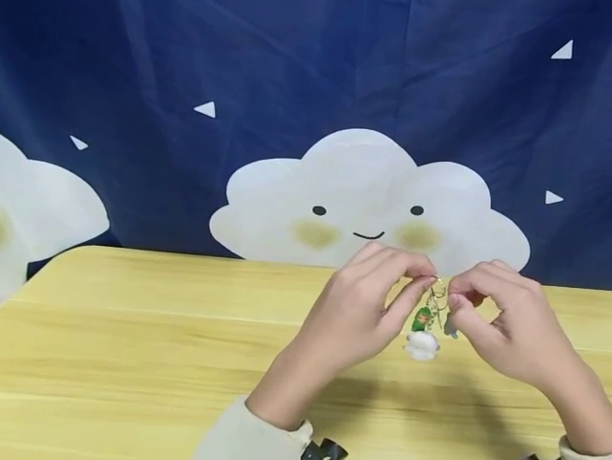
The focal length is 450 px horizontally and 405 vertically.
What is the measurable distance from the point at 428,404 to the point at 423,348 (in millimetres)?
125

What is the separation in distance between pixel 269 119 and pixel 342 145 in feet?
0.284

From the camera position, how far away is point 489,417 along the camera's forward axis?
464mm

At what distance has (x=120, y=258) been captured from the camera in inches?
29.24

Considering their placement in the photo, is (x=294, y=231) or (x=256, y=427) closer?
(x=256, y=427)

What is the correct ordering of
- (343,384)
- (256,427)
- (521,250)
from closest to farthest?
(256,427)
(343,384)
(521,250)

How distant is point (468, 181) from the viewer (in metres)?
0.550

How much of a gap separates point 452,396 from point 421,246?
235mm

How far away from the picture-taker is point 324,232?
64.1 cm

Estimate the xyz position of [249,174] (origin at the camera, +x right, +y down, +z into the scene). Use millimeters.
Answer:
(-67, -75, 588)

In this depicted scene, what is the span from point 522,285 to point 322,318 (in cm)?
16.0

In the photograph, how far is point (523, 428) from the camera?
1.475ft

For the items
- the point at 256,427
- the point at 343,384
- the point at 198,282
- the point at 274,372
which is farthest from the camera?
the point at 198,282

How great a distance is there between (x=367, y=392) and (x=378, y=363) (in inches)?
1.98

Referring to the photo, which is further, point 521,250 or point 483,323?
point 521,250

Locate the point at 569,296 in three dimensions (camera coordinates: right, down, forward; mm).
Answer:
(391, 110, 604)

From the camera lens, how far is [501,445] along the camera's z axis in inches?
17.17

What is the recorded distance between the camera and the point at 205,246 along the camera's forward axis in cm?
71.5

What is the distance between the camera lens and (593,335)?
0.535 meters

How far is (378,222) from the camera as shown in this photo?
62.5 centimetres

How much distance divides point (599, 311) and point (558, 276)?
0.293 feet

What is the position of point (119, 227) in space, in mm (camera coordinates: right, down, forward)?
(-272, -2, 748)

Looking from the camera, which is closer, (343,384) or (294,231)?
(343,384)
